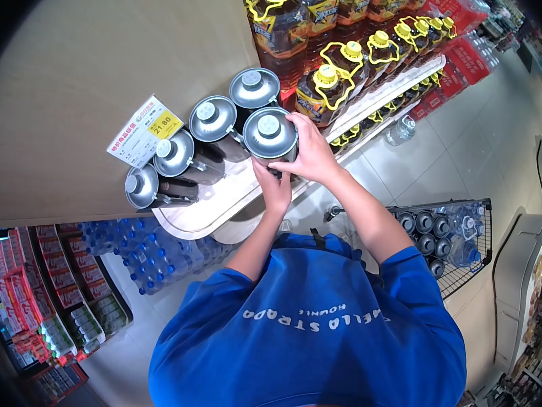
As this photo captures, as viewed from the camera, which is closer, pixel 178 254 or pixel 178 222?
pixel 178 222

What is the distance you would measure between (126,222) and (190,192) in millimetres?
357

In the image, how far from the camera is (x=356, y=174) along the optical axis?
4.915ft

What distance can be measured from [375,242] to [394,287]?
10.0 centimetres

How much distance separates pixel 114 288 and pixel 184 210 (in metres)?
1.892

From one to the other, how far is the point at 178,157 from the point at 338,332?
0.434 m

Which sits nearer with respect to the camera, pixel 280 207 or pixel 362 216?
pixel 362 216

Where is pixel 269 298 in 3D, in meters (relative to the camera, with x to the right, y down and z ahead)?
(-0.003, 0.147, 0.298)

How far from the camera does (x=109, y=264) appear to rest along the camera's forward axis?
1.593 m

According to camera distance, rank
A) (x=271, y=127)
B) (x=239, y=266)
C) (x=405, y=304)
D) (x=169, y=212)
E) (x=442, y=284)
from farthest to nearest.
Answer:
(x=442, y=284)
(x=169, y=212)
(x=239, y=266)
(x=271, y=127)
(x=405, y=304)

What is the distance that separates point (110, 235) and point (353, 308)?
0.970 meters

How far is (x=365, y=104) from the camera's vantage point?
22.74 inches

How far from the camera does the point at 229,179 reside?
2.032 ft

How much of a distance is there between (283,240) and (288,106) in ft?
1.269

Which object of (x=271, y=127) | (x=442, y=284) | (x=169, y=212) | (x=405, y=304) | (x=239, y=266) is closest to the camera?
(x=405, y=304)

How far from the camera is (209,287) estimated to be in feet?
1.234

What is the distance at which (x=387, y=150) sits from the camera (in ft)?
4.667

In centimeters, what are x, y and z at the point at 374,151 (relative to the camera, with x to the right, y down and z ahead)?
(79.5, -41.2, 143.6)

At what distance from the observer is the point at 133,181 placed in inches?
14.43

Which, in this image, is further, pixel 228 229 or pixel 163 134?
pixel 228 229

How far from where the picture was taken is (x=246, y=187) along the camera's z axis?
2.015 ft

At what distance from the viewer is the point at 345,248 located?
598 millimetres

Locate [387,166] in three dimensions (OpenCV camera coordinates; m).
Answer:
(0.894, -0.294, 1.420)
